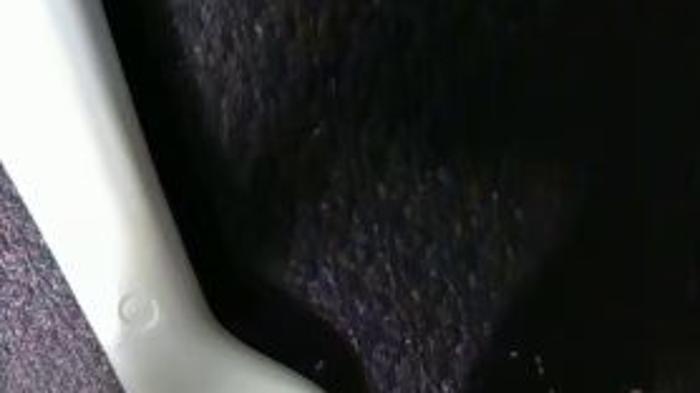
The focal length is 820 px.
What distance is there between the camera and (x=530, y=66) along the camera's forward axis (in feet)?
0.28

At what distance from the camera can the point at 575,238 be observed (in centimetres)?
9.2

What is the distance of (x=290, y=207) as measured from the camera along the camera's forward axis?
0.297ft

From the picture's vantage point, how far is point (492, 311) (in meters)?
0.10

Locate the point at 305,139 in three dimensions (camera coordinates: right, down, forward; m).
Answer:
(-0.005, -0.006, 0.087)

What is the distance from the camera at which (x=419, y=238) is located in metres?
0.09

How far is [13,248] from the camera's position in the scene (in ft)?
0.30

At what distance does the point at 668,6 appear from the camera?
0.269 feet

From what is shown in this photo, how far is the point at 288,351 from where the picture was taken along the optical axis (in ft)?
0.32

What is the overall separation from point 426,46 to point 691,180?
3.2 centimetres

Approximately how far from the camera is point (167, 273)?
9.0 cm

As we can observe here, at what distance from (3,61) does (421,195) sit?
4.6 centimetres

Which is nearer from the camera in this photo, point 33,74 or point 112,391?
point 33,74

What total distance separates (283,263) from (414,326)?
1.7 cm

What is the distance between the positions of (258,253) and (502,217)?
2.7cm

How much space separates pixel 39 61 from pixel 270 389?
0.04 m

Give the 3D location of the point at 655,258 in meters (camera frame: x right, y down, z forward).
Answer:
(0.033, 0.007, 0.094)

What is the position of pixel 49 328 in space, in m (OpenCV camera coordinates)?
(-0.037, 0.016, 0.097)
